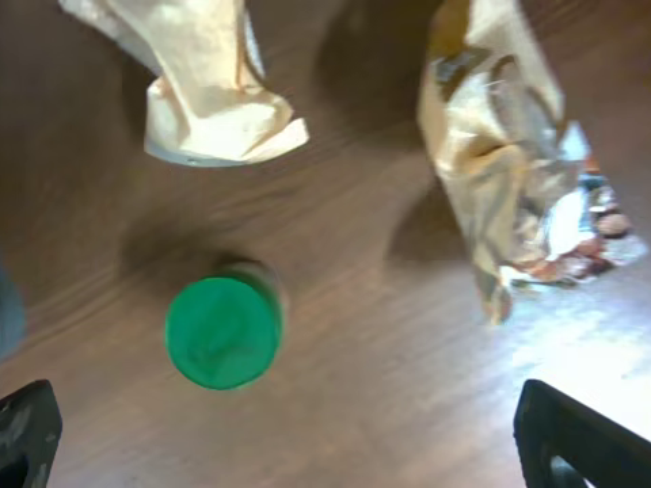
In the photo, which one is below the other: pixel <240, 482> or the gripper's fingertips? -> In the photo, pixel <240, 482> is below the gripper's fingertips.
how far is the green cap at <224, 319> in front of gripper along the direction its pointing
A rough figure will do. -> Something like 13 centimetres.
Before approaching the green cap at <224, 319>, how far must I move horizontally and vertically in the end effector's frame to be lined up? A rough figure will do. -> It's 4 centimetres left and 7 centimetres down.
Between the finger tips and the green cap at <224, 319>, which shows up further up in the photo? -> The green cap at <224, 319> is further up in the photo.
